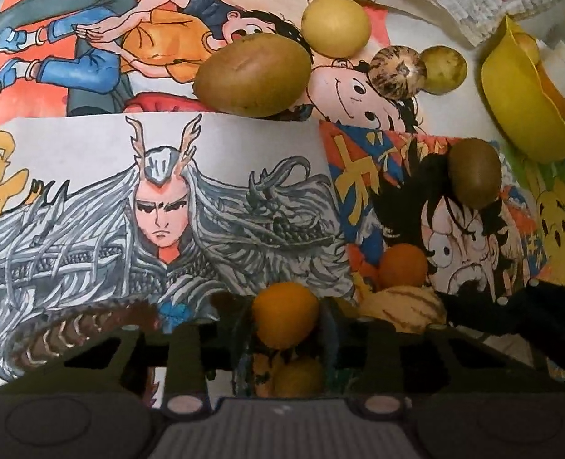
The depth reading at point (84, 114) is sixteen centimetres.
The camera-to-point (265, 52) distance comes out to seventeen centimetres.
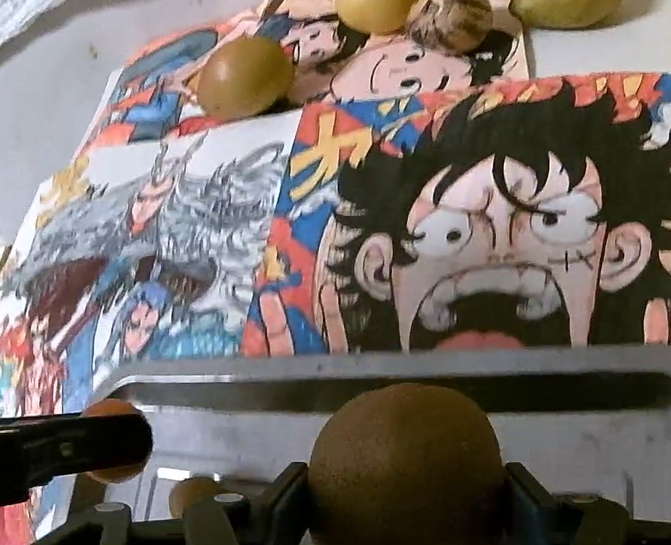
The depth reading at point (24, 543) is twenty-five centimetres.
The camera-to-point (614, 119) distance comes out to twenty-four centimetres.
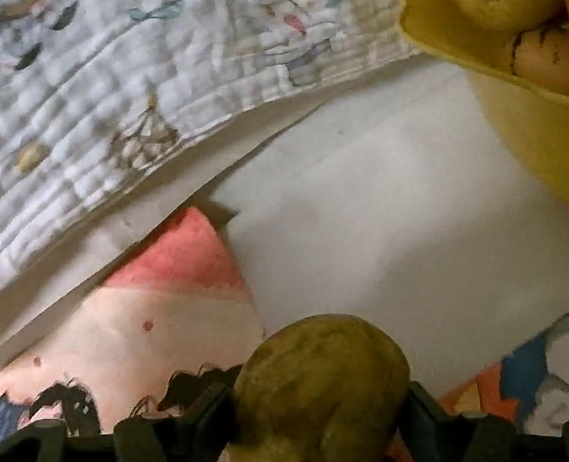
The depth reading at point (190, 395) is twenty-two centimetres.
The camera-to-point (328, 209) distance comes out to twenty-five centimetres.
